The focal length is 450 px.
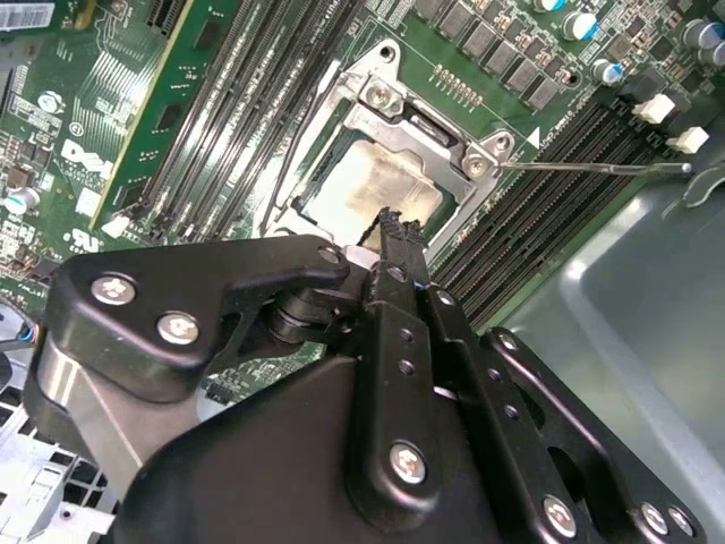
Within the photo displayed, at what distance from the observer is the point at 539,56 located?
0.519 feet

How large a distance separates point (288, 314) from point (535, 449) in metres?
0.060

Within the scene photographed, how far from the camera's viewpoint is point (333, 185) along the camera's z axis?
0.175 meters

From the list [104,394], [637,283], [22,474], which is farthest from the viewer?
[22,474]

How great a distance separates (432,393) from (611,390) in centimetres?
11.1

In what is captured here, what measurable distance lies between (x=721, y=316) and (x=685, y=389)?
0.026 meters

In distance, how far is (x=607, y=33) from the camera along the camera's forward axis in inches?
6.13

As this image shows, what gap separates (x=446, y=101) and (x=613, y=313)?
10.4cm

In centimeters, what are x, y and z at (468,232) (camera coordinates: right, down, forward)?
(4.7, -1.6, 19.5)

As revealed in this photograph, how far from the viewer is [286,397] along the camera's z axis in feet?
0.236

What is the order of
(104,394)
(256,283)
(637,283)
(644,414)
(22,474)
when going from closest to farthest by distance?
(104,394), (256,283), (644,414), (637,283), (22,474)

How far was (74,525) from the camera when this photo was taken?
0.173 m

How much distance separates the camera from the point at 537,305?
0.689 feet

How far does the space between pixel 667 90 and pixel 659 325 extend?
0.279 feet

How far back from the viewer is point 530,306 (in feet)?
0.698

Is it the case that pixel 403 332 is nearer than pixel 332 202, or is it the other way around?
pixel 403 332

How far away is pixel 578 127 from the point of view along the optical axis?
0.563 ft

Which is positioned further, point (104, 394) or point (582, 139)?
point (582, 139)

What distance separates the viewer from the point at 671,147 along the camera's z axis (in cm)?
16.7

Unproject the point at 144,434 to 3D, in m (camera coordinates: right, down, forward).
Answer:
(-0.030, 0.023, 0.062)

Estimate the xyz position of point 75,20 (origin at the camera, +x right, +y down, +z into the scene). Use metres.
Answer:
(-0.088, -0.077, 0.137)

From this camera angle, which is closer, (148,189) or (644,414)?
(644,414)

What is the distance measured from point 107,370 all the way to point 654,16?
19.3 centimetres
